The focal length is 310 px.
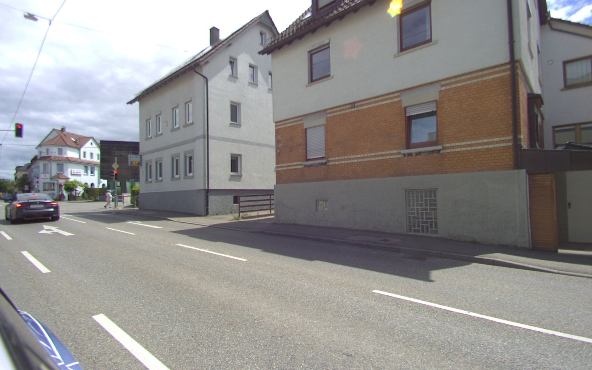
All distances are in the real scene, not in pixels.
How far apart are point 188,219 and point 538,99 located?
14969mm

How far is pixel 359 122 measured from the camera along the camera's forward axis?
1057cm

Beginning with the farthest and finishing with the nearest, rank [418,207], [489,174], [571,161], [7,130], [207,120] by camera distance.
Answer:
[7,130]
[207,120]
[418,207]
[489,174]
[571,161]

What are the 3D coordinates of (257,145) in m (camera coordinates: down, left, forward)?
(-2.40, 2.22, 20.08)

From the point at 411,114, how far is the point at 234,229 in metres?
7.51

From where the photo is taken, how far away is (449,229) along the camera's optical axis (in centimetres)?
855

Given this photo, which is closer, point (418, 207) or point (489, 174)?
point (489, 174)

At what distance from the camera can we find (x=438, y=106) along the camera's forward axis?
8.97 meters

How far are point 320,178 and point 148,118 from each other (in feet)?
53.1

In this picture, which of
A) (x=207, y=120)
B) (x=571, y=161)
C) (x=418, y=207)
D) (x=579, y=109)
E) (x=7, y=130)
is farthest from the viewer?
(x=7, y=130)

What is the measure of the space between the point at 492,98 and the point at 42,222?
62.8ft

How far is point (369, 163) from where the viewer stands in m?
10.3

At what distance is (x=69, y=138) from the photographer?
61.8 meters

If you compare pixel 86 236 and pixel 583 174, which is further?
pixel 86 236

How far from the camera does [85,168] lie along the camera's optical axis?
6274 centimetres

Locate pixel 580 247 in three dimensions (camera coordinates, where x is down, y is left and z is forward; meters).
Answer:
(1.58, -7.39, 7.88)

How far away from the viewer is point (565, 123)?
13489 millimetres

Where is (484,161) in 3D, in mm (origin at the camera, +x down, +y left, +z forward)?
(-570, -5064, 8061)

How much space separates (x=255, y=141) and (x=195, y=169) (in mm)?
4351

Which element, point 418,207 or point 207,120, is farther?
point 207,120

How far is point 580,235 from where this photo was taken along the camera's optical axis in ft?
27.4

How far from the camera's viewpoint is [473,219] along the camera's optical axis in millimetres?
8149

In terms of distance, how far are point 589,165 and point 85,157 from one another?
73945 millimetres
